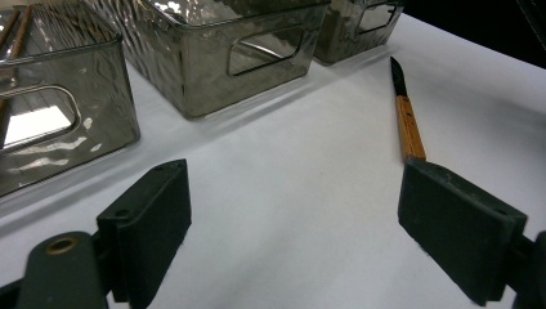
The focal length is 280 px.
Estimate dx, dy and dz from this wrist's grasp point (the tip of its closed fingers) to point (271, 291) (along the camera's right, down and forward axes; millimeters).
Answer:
(-11, 65, 33)

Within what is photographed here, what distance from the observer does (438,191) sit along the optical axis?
7.8cm

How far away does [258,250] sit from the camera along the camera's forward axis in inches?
6.34

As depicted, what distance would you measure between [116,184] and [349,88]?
0.241 meters

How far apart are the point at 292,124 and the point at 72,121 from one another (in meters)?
0.158

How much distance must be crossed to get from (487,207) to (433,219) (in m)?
0.017

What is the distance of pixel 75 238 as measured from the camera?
2.42 inches

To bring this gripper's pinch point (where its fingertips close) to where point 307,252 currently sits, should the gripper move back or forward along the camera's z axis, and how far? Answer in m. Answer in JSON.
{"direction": "forward", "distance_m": 0.051}

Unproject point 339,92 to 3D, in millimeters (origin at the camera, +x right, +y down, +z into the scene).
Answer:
(70, -66, 295)

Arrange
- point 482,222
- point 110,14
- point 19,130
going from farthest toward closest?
point 110,14 > point 19,130 > point 482,222

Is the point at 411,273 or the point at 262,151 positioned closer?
the point at 411,273

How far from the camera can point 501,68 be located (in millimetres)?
419

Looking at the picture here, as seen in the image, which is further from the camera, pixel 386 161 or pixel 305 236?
pixel 386 161

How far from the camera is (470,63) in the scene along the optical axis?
0.413 metres

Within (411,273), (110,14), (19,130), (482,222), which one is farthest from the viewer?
(110,14)

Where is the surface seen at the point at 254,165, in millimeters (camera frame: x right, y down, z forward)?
(-14, 8, 205)

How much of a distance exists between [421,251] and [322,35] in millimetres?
239

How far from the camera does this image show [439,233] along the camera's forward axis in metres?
0.079

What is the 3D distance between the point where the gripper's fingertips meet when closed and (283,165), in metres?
0.097

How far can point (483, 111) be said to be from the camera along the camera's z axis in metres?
0.317

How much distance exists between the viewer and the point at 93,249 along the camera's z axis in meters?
0.060

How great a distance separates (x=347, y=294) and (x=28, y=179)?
19.1cm

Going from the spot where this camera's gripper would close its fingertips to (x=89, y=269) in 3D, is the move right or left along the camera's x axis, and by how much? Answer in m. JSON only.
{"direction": "left", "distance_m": 0.044}

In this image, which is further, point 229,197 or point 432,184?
point 229,197

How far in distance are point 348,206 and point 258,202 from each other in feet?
0.206

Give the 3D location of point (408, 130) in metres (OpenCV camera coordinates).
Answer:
(0.121, -0.021, 0.247)

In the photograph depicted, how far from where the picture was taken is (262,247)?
0.162 m
